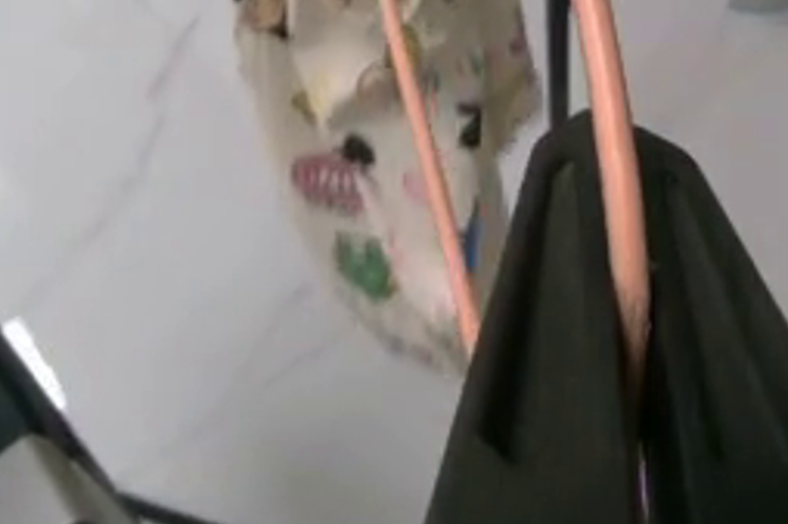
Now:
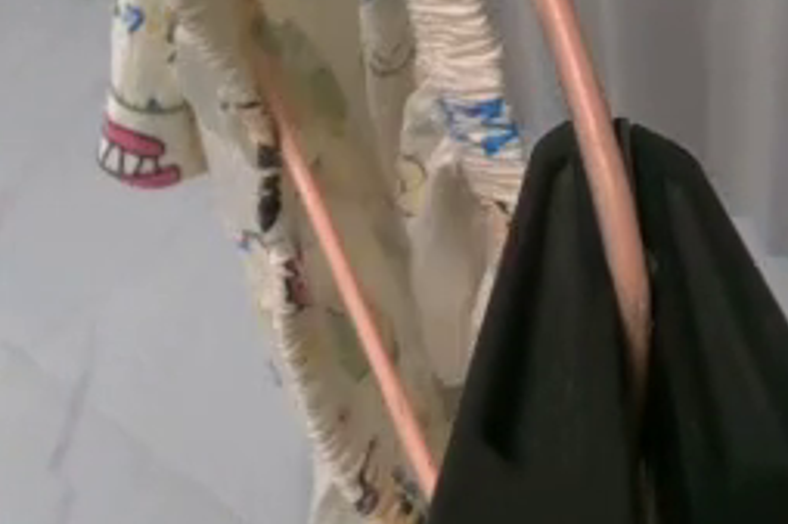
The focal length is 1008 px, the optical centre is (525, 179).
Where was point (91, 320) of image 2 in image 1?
out of view
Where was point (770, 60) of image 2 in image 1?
out of view
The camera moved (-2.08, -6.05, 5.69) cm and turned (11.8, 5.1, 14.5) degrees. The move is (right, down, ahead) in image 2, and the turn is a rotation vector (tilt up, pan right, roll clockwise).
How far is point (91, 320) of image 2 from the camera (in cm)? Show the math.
Same point in image 1: out of view, so can't triangulate
Depth ≈ 164.8 cm
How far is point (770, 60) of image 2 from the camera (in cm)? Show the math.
Same point in image 1: out of view, so can't triangulate
Depth ≈ 136.5 cm
